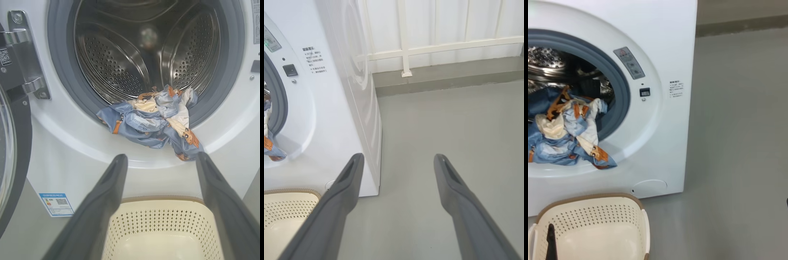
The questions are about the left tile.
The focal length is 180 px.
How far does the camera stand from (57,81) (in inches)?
13.97

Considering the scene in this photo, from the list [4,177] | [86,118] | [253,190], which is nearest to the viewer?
[4,177]

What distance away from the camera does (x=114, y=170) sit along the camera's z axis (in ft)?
0.31

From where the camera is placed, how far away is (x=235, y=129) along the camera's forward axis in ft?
1.18

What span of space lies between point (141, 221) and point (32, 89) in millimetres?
406

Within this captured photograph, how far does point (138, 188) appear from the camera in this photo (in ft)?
1.54

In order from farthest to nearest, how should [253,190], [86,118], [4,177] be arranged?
1. [253,190]
2. [86,118]
3. [4,177]

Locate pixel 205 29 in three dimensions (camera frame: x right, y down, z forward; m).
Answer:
(0.145, -0.194, 0.326)

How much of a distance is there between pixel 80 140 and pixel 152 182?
0.20 metres

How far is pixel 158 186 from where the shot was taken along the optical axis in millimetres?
462

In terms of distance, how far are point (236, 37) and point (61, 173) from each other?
468mm

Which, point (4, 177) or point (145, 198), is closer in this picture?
point (4, 177)

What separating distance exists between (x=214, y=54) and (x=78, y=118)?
30.4 cm

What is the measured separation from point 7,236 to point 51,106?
437 mm

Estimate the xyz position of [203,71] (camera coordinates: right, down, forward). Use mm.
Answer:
(161, -129, 374)

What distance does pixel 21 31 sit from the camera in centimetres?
30.6

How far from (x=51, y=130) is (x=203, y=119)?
315mm

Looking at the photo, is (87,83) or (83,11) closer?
(83,11)

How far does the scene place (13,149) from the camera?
0.708 ft

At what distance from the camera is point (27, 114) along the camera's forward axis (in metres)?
0.33

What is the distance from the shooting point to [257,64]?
0.971ft

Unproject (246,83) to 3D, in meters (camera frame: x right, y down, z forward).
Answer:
(0.230, -0.093, 0.316)

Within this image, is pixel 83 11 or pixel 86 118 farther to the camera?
pixel 86 118
